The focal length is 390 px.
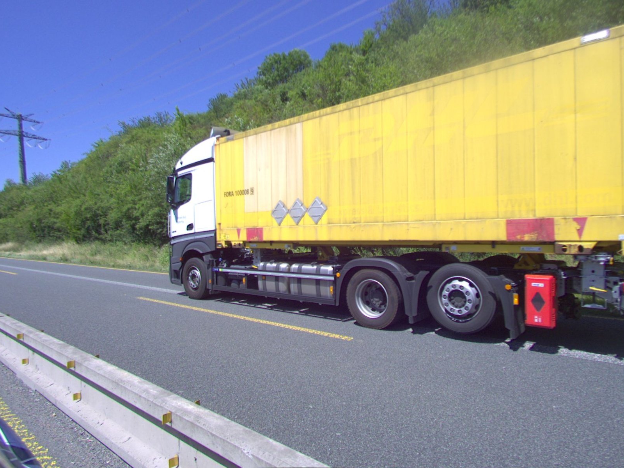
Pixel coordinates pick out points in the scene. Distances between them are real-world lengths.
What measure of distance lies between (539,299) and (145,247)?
24307 millimetres

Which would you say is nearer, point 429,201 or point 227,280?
point 429,201

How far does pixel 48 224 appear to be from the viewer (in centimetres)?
3710

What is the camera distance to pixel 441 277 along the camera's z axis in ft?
17.6

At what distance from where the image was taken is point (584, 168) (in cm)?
427

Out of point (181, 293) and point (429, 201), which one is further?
point (181, 293)

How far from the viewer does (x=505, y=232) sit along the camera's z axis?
478cm

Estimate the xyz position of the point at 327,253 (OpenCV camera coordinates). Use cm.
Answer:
(29, 37, 770)

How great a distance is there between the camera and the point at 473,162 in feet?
16.5

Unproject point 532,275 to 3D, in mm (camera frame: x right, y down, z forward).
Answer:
(2601, 482, 4645)

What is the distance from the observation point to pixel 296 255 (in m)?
7.78

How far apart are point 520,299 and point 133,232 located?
26209 millimetres

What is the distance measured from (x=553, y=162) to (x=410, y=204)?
1769 millimetres

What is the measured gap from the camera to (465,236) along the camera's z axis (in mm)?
5092

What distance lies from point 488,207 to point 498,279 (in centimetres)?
88

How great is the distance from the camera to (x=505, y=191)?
478 cm

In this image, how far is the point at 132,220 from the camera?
967 inches

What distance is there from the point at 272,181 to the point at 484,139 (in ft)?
12.5

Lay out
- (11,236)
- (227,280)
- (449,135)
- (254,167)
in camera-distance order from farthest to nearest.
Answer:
(11,236), (227,280), (254,167), (449,135)

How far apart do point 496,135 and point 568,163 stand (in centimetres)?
86

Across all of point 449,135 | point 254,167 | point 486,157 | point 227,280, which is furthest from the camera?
point 227,280

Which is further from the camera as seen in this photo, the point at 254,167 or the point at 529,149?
the point at 254,167

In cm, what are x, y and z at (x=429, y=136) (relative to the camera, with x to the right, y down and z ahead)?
(161, -131, 540)
